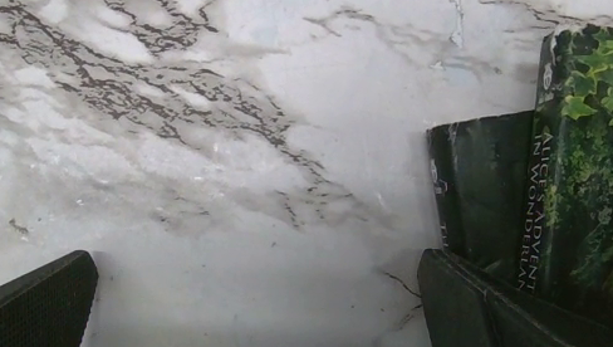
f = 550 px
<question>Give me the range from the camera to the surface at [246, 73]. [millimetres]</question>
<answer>156 millimeters.</answer>
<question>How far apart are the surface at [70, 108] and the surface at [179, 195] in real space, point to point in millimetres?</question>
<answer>39 millimeters.</answer>
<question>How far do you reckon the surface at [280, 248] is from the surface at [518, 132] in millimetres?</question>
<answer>70 millimeters.</answer>
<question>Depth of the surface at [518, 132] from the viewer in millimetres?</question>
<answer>142 millimeters.</answer>
